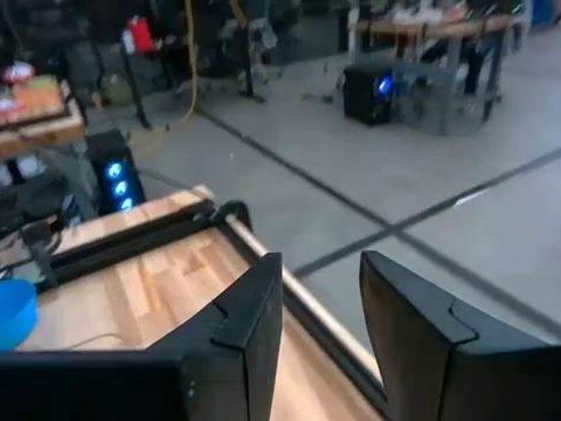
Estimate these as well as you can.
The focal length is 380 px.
In terms of distance to the camera, between pixel (89, 16) and pixel (444, 34) the larger belongs to pixel (89, 16).
In terms of distance to the camera, between pixel (291, 57) and pixel (350, 108) the larger belongs to pixel (291, 57).
In terms of distance to the camera, between pixel (505, 71) and pixel (368, 299) the larger belongs to pixel (505, 71).
The distance from the camera to pixel (282, 342) is 0.48 m.
distance from pixel (505, 71) to pixel (368, 299) is roughly 5.27 m
From pixel (89, 16) to pixel (291, 57) it is 2.32 m.
Measured point to point, pixel (282, 342) and pixel (444, 34) are 2.77 m apart.
